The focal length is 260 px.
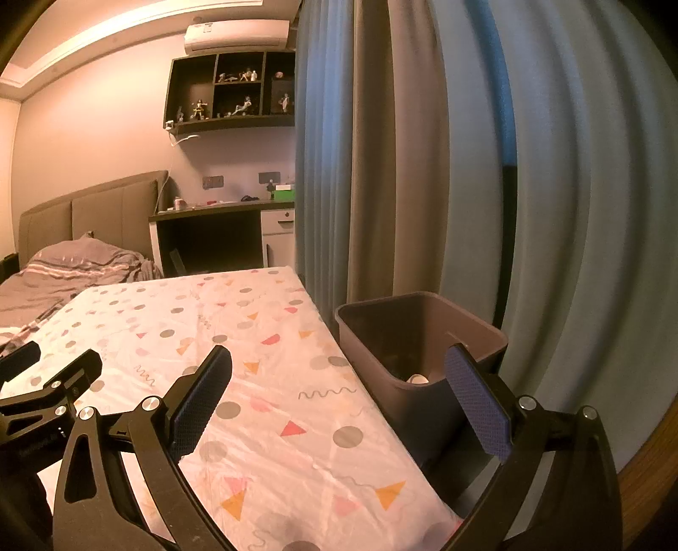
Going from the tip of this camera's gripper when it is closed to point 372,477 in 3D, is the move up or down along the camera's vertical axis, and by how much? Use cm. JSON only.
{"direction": "down", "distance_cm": 15.6}

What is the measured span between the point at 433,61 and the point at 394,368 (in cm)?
67.1

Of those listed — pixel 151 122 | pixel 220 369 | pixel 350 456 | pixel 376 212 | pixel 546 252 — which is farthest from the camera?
pixel 151 122

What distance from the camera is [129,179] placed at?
57.34 inches

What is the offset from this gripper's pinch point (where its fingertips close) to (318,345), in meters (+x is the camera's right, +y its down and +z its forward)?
(-0.033, 0.075, 0.292)

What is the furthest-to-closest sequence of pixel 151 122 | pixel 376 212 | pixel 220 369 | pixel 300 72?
1. pixel 151 122
2. pixel 300 72
3. pixel 376 212
4. pixel 220 369

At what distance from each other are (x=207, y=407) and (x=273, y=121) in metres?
2.04

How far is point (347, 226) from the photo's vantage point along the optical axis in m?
0.73

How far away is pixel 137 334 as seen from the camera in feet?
1.32

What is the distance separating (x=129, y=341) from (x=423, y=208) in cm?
64.3

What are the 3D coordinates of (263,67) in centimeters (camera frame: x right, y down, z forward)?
(-53.7, -150.8, 137.4)

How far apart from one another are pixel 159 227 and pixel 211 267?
49.5 centimetres

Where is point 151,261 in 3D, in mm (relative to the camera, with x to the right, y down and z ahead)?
(-1189, -103, 1358)

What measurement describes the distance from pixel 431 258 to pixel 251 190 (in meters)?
1.79

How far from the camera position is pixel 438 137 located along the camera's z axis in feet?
1.45

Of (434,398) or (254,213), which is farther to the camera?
(254,213)

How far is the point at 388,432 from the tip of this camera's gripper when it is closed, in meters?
0.19

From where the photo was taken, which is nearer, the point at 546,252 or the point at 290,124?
the point at 546,252

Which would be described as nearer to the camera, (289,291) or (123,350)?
(123,350)

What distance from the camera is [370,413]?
11.02 inches

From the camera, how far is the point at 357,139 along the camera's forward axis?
1.786ft

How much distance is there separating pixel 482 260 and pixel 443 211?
140 mm

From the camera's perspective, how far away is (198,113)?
1.47m

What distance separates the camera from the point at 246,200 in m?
1.94

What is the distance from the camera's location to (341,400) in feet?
0.99

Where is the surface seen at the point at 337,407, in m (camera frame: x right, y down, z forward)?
(0.000, 0.158, 0.291)

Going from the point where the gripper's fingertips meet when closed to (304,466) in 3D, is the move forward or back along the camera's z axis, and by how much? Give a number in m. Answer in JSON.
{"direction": "forward", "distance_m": 0.081}
